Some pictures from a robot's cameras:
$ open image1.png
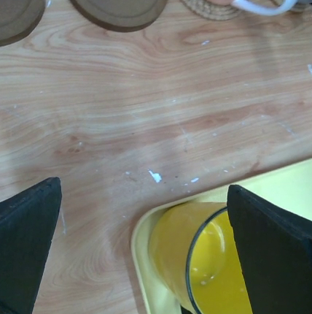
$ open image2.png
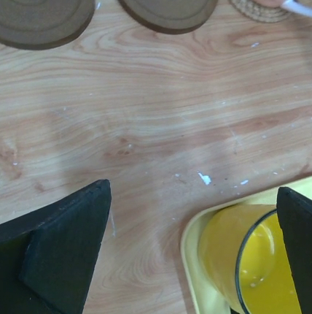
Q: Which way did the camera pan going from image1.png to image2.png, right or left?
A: Left.
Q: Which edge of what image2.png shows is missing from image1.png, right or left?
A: Left.
